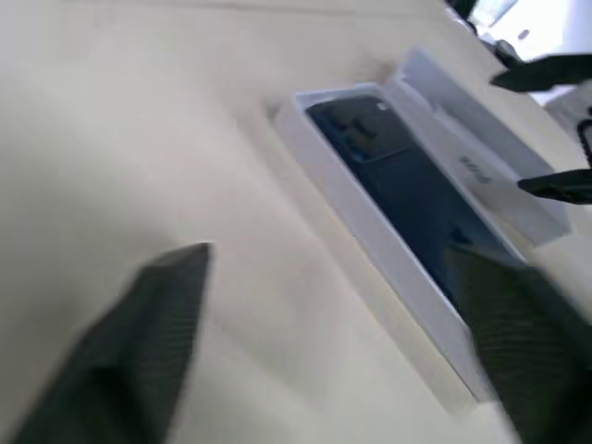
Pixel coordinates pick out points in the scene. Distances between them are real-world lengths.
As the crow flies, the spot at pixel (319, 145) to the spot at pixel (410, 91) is 153 mm.
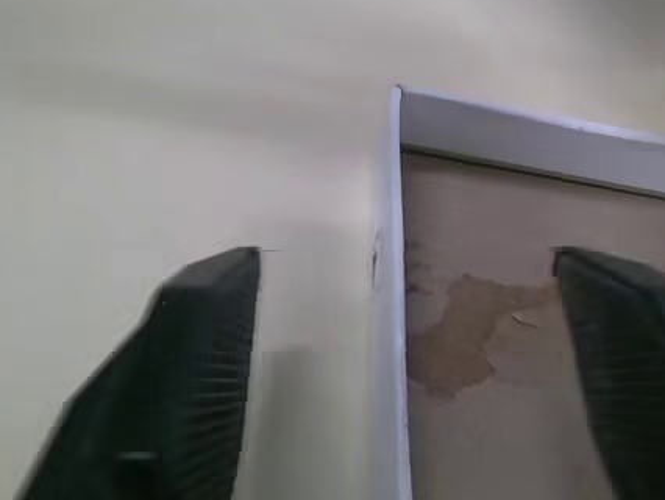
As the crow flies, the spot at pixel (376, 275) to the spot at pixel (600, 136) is 69 mm.
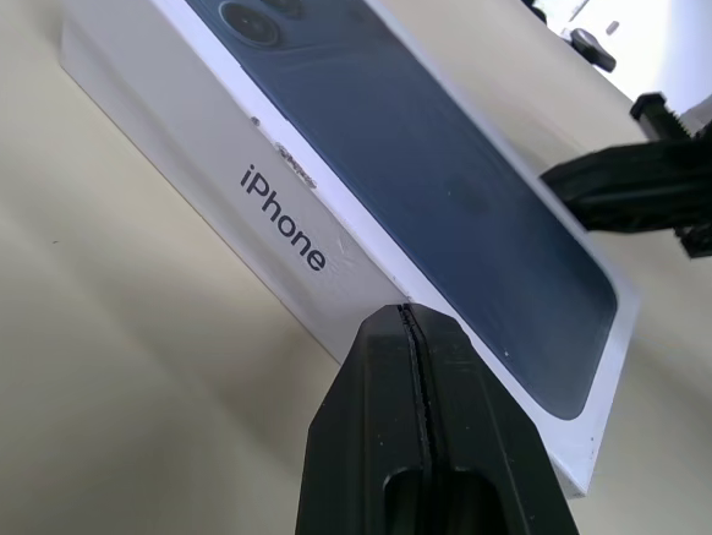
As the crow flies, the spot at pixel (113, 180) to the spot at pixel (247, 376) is 64 mm.
